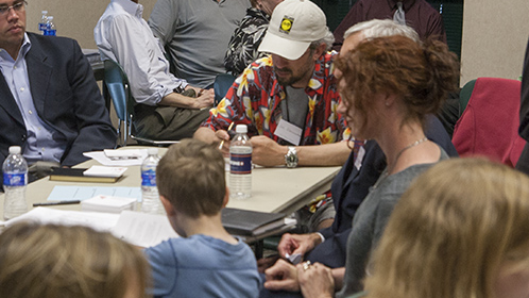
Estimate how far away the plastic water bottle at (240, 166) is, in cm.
324.2
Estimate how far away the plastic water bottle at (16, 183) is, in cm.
296.1
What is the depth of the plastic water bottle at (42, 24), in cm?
642.6
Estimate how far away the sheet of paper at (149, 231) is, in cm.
270.1
